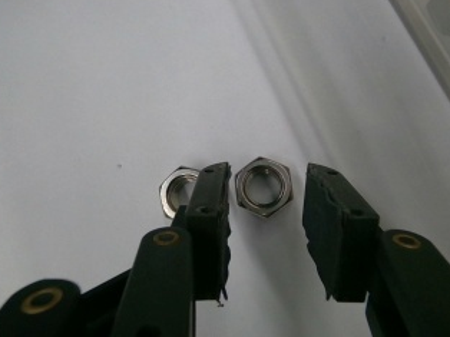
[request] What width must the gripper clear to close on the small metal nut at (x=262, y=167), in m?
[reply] 0.021
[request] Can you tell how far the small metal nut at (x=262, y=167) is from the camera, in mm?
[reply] 126
